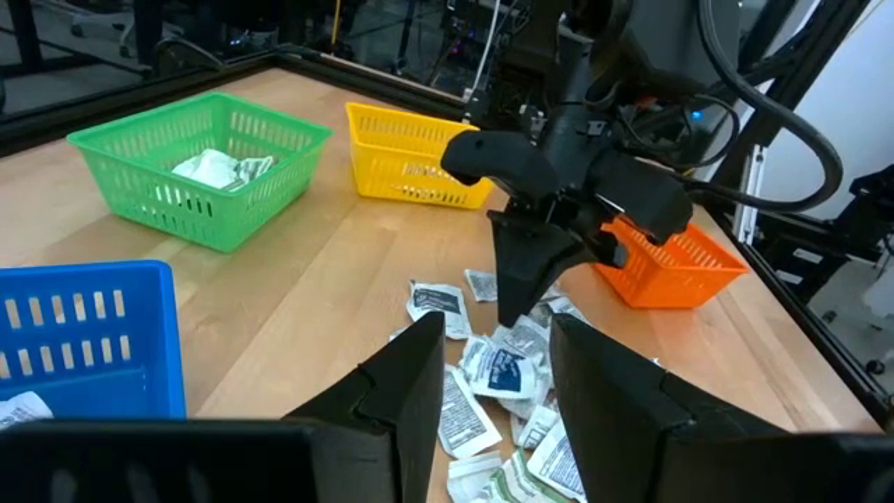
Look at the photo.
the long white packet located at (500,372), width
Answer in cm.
approx. 4.8 cm
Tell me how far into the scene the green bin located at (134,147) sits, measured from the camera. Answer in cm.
approx. 31.8 cm
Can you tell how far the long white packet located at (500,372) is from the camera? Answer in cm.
approx. 27.2 cm
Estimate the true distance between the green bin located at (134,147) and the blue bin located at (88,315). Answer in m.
approx. 0.172 m
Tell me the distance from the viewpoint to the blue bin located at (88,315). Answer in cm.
approx. 19.7 cm
